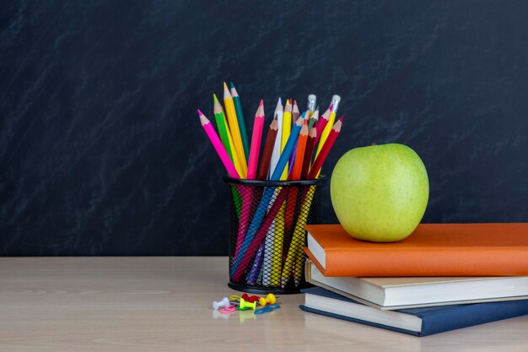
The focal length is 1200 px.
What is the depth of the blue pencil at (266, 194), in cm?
105.4
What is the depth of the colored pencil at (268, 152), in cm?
105.4
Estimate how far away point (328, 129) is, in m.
1.106
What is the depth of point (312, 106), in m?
1.116
